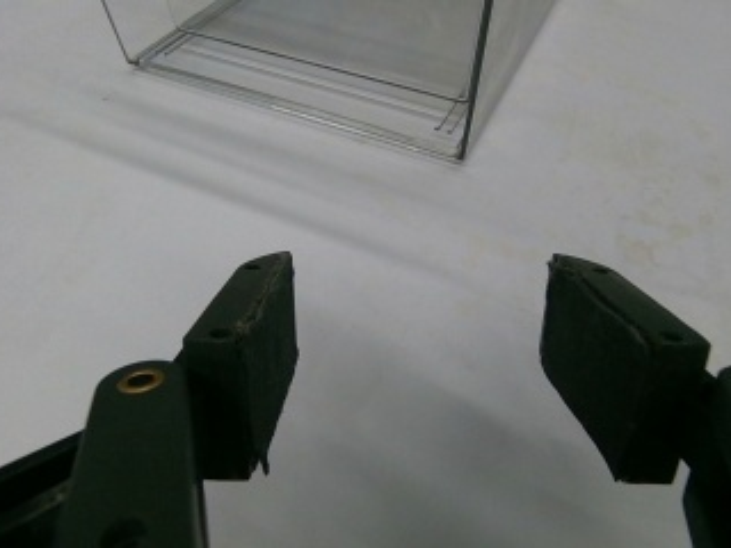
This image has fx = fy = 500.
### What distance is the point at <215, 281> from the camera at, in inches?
5.9 inches

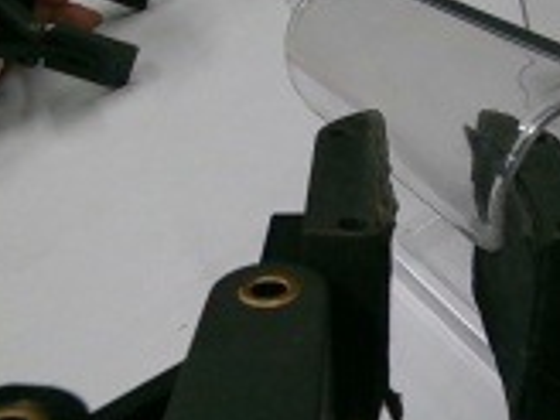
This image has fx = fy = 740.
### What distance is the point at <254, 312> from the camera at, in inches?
2.8 inches

